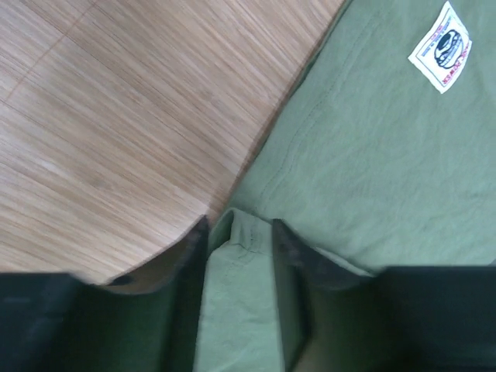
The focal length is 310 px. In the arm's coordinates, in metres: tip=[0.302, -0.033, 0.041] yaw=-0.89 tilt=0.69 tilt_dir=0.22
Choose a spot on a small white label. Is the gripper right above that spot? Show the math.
Small white label: pixel (439, 56)
Going straight down, the gripper lands at: (224, 205)
Error right in the image ≈ 0.146 m
Error up in the image ≈ 0.089 m
Image right, in the arm's axes = (cos(yaw), sin(yaw)) = (cos(-0.89), sin(-0.89)) = (0.629, -0.777)
Image up, in the arm's axes = (-sin(yaw), cos(yaw)) = (0.777, 0.629)
Move = error right × image right + error up × image up = 0.146 × (0.629, -0.777) + 0.089 × (0.777, 0.629) = (0.161, -0.057) m
Target = tip + move = (0.302, -0.033) + (0.161, -0.057) = (0.463, -0.090) m
Length of the move = √(0.161² + (-0.057)²) = 0.171 m
Lined up (within 0.02 m)? 0.171 ≥ 0.02, so no
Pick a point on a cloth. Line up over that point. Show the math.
Cloth: pixel (374, 163)
Going straight down, the gripper lands at: (224, 205)
Error right in the image ≈ 0.106 m
Error up in the image ≈ 0.020 m
Image right, in the arm's axes = (cos(yaw), sin(yaw)) = (cos(-0.89), sin(-0.89)) = (0.629, -0.777)
Image up, in the arm's axes = (-sin(yaw), cos(yaw)) = (0.777, 0.629)
Move = error right × image right + error up × image up = 0.106 × (0.629, -0.777) + 0.020 × (0.777, 0.629) = (0.082, -0.070) m
Target = tip + move = (0.302, -0.033) + (0.082, -0.070) = (0.384, -0.103) m
Length of the move = √(0.082² + (-0.070)²) = 0.108 m
Lined up to begin with (within 0.02 m)? 0.108 ≥ 0.02, so no
